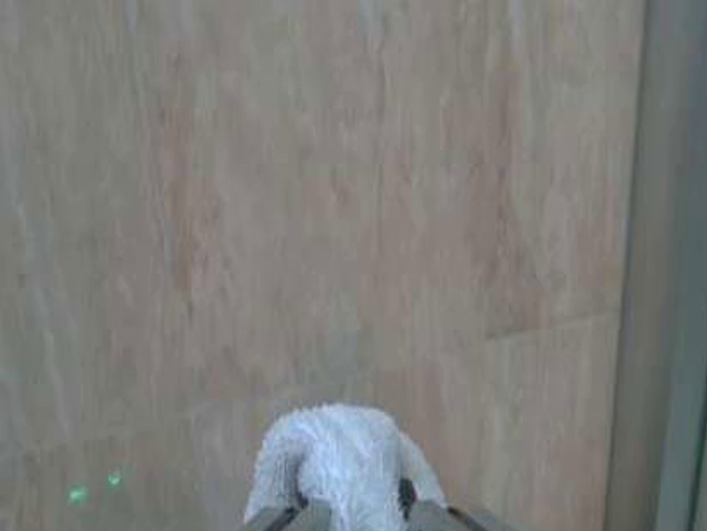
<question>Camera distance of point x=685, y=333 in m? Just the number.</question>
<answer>0.310</answer>
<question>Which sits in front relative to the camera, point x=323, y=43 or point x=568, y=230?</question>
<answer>point x=323, y=43</answer>
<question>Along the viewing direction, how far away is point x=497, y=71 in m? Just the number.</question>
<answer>0.289</answer>
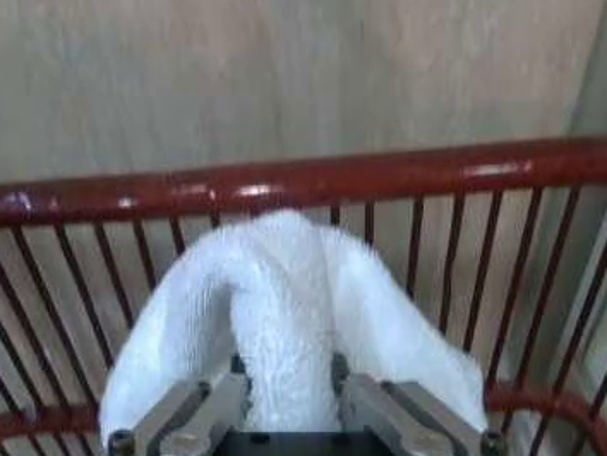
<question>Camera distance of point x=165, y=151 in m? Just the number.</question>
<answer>0.317</answer>
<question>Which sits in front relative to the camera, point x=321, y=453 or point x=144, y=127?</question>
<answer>point x=321, y=453</answer>
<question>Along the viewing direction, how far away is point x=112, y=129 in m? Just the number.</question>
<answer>0.301</answer>
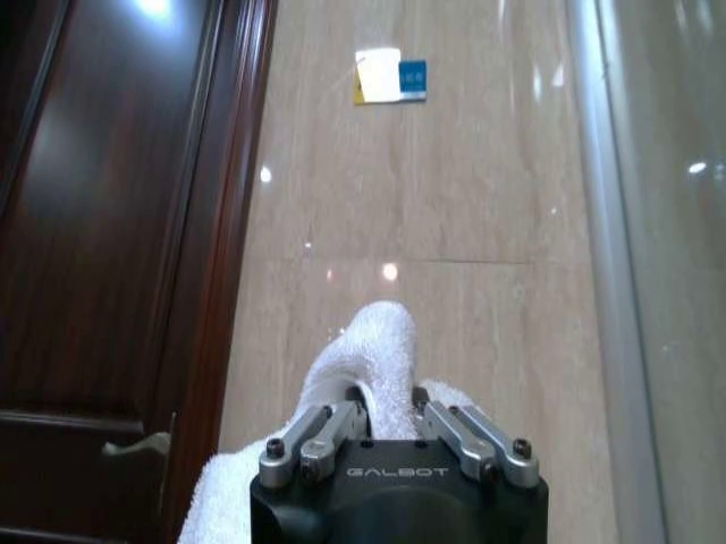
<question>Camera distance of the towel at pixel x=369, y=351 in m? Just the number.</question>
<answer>0.205</answer>
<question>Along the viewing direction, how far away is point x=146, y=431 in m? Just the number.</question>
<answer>0.652</answer>
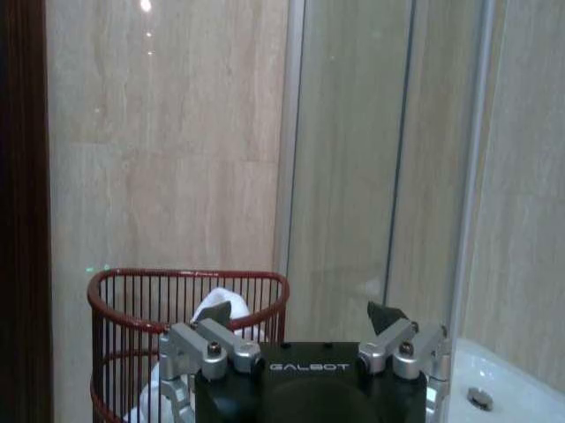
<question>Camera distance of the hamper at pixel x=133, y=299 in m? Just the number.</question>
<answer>0.649</answer>
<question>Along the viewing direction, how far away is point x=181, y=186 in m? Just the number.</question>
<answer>0.693</answer>
